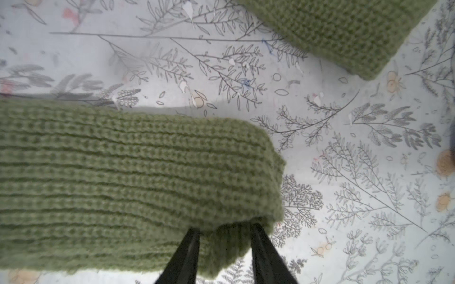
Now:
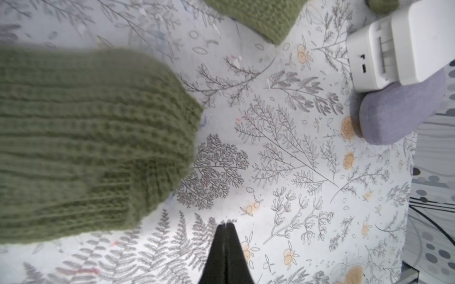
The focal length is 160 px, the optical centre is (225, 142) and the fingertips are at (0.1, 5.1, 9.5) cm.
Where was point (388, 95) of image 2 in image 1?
out of view
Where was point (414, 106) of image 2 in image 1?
out of view
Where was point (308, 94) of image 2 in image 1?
[396, 126]
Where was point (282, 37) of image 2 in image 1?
[378, 73]
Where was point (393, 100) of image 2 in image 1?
out of view
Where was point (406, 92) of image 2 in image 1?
out of view
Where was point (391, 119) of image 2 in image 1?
out of view
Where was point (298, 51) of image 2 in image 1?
[388, 79]
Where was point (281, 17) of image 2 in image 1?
[380, 53]
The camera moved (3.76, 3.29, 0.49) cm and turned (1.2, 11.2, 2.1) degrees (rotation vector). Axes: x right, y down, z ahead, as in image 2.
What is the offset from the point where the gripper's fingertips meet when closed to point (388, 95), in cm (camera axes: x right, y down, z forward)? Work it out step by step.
In image 1: out of view, so can't triangulate
Estimated depth ≈ 17.2 cm
Right of the camera ≈ 17.7 cm
Down from the camera ≈ -4.7 cm
From the fingertips = (right, down, depth) − fingertips = (17.7, -4.7, 17.2) − (0.1, 5.1, 9.5) = (17.6, -9.8, 7.7) cm
Between the fingers? no
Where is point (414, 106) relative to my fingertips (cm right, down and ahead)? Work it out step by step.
In image 1: out of view, so can't triangulate
Estimated depth ≈ 17.8 cm
Right of the camera ≈ 21.2 cm
Down from the camera ≈ -3.8 cm
From the fingertips = (right, down, depth) − fingertips = (21.2, -3.8, 17.8) − (0.1, 5.1, 9.5) = (21.1, -8.9, 8.3) cm
Between the fingers? no
